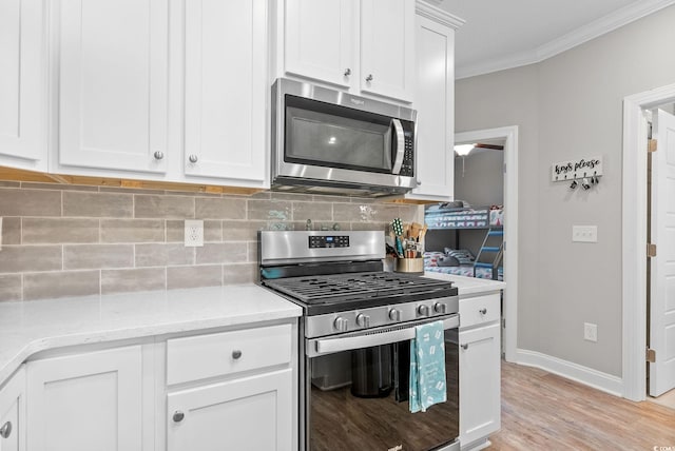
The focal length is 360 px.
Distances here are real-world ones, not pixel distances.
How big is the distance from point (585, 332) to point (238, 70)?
10.2ft

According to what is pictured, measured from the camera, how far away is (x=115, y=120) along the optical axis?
4.35 feet

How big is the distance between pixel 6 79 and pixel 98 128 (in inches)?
10.6

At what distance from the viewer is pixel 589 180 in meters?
2.80

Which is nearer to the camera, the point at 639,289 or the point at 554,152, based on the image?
the point at 639,289

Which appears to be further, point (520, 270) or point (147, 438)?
point (520, 270)

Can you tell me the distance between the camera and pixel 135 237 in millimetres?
1610

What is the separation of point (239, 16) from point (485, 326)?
1.92 m

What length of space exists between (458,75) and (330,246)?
2547mm

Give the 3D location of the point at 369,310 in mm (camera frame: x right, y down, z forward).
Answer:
(130, 342, 1449)

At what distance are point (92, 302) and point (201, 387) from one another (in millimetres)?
586

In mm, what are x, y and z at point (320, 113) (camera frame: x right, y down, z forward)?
(-82, -530, 1697)

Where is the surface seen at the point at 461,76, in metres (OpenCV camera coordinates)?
(1.22, -1.47, 3.55)

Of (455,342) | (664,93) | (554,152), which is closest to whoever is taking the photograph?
(455,342)

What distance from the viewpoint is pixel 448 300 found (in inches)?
67.2

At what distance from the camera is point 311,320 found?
4.40 feet

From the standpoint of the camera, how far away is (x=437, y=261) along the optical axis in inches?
209

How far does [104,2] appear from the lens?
130 cm

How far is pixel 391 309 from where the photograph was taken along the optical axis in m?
1.50

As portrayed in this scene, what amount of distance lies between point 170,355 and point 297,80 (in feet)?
4.10

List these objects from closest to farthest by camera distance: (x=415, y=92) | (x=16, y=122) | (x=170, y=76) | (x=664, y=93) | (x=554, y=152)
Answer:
(x=16, y=122)
(x=170, y=76)
(x=415, y=92)
(x=664, y=93)
(x=554, y=152)

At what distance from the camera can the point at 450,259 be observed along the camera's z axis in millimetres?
5281

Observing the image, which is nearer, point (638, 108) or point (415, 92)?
point (415, 92)
